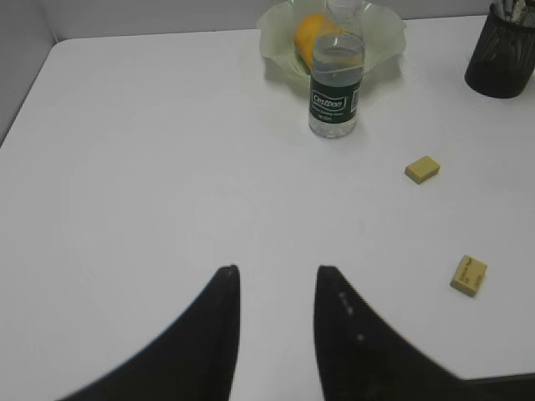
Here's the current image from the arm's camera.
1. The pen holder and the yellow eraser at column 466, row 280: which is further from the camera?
the pen holder
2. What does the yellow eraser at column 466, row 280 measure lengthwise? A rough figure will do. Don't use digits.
three centimetres
